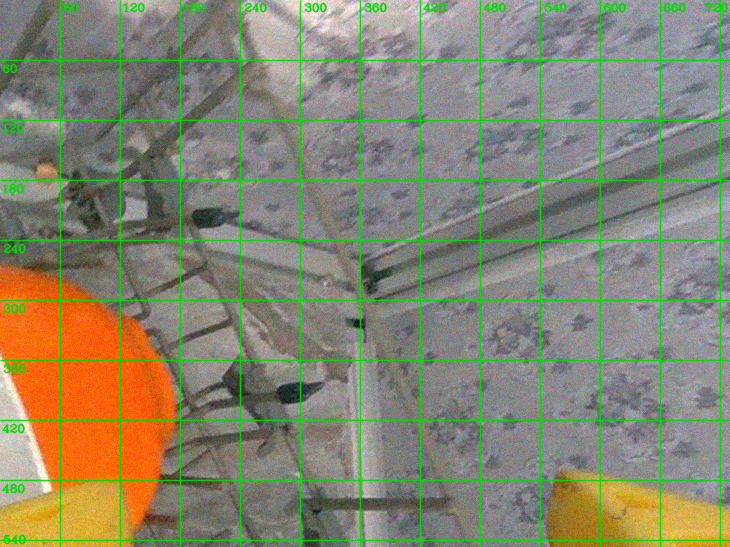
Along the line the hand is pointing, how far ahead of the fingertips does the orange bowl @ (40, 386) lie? 5.8 centimeters
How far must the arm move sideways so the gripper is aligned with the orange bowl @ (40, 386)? left 7.6 centimeters
